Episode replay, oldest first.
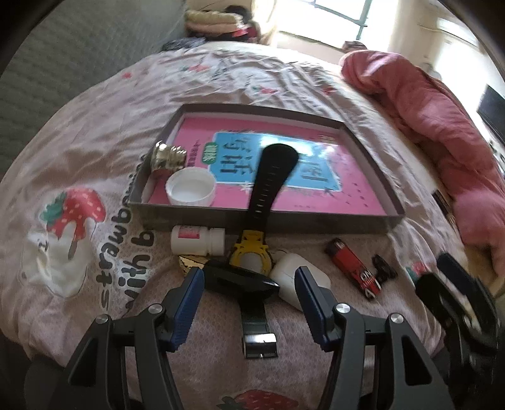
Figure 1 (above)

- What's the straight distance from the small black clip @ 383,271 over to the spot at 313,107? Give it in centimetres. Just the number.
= 39.9
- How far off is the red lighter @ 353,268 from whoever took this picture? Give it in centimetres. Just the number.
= 17.5
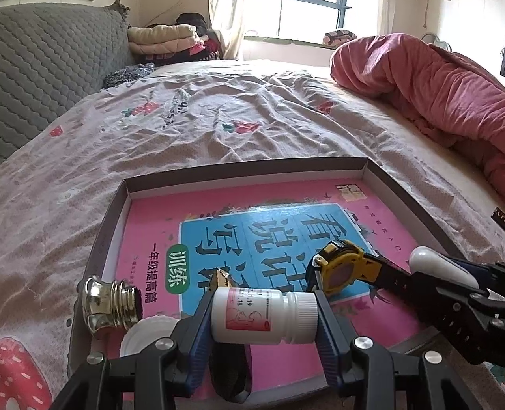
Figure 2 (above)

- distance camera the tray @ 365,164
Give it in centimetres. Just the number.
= 29.2
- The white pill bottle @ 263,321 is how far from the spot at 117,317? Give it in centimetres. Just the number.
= 9.1
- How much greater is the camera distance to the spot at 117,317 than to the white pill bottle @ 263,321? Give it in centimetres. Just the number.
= 2.5
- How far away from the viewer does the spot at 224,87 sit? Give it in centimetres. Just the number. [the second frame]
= 61.4
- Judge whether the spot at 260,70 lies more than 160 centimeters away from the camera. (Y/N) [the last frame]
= N
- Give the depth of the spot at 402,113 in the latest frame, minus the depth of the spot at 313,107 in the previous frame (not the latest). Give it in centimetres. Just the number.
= 29.0
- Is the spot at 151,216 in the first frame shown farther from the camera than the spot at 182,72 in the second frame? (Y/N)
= N
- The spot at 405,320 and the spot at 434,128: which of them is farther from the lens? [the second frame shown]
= spot at 434,128
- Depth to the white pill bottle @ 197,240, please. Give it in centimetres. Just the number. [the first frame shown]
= 15.7
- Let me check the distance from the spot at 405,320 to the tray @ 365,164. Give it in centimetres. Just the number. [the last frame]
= 21.0
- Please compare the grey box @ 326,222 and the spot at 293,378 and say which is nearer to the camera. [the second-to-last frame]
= spot at 293,378
